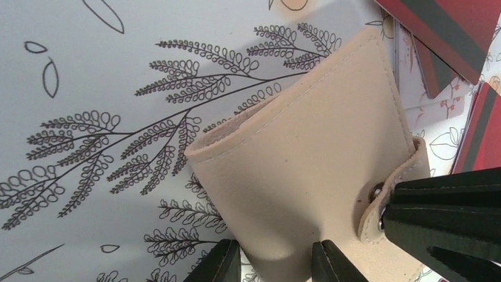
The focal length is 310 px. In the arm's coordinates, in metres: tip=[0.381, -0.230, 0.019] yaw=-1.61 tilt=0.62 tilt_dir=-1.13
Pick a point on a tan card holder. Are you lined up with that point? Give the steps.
Tan card holder: at (291, 163)
Going straight down, the gripper lands at: (277, 256)
Gap right in the picture ≈ 0.001 m
Gap up in the picture ≈ 0.030 m
Picture right, in the arm's axes = (cos(yaw), sin(yaw)) = (cos(-1.61), sin(-1.61)) = (-0.039, -0.999)
Picture up, in the arm's axes = (-sin(yaw), cos(yaw)) = (0.999, -0.039)
Move = gap right · picture right + gap up · picture up = 0.001 · (-0.039, -0.999) + 0.030 · (0.999, -0.039) = (0.030, -0.002) m
Target = tip + move = (0.381, -0.230) + (0.030, -0.002) = (0.411, -0.232) m
Distance to move = √(0.030² + (-0.002)²) = 0.030 m
Lined up (within 0.02 m)? 0.030 ≥ 0.02, so no
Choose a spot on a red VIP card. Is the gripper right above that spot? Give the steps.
Red VIP card: at (446, 7)
Going straight down, the gripper lands at: (277, 256)
Gap right in the picture ≈ 0.090 m
Gap up in the picture ≈ 0.085 m
Picture right, in the arm's axes = (cos(yaw), sin(yaw)) = (cos(-1.61), sin(-1.61)) = (-0.039, -0.999)
Picture up, in the arm's axes = (-sin(yaw), cos(yaw)) = (0.999, -0.039)
Move = gap right · picture right + gap up · picture up = 0.090 · (-0.039, -0.999) + 0.085 · (0.999, -0.039) = (0.081, -0.093) m
Target = tip + move = (0.381, -0.230) + (0.081, -0.093) = (0.462, -0.323) m
Distance to move = √(0.081² + (-0.093)²) = 0.123 m
Lined up (within 0.02 m)? 0.123 ≥ 0.02, so no
